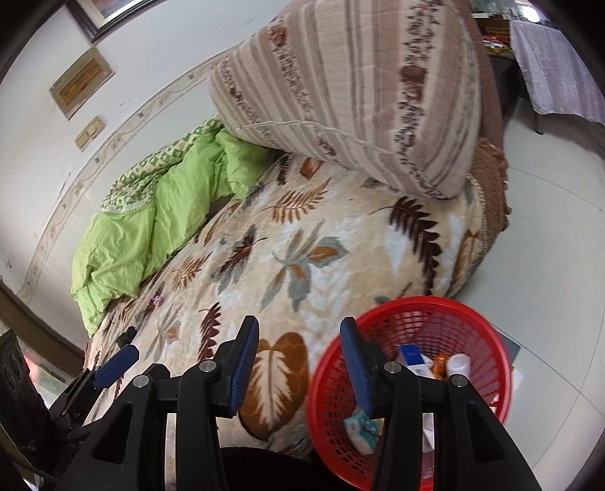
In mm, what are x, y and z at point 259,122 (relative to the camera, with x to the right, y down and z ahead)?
(-104, -378, 547)

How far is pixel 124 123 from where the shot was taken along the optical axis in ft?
2.323

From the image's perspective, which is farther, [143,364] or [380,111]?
[143,364]

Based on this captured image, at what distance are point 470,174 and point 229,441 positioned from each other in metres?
0.564

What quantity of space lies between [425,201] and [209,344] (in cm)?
42.0

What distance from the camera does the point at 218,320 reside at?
38.3 cm

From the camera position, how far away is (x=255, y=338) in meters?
0.111

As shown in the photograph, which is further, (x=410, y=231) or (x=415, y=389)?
(x=410, y=231)

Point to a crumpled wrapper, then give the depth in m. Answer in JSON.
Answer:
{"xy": [361, 429], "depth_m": 0.197}

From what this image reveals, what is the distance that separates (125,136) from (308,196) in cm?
96.3

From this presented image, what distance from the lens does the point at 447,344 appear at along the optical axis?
0.239 meters

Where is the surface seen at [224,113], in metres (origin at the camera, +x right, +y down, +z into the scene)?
(-0.240, -0.476, 0.615)

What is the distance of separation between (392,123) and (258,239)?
0.356m

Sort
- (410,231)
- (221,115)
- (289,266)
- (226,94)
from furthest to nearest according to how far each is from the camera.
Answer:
(221,115), (226,94), (289,266), (410,231)

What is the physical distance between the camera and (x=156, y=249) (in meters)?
0.730

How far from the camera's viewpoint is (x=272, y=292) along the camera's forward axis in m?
0.358

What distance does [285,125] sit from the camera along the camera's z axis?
1.578 ft

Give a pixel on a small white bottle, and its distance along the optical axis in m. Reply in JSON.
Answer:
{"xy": [459, 365], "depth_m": 0.202}

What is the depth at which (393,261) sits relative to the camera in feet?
0.953
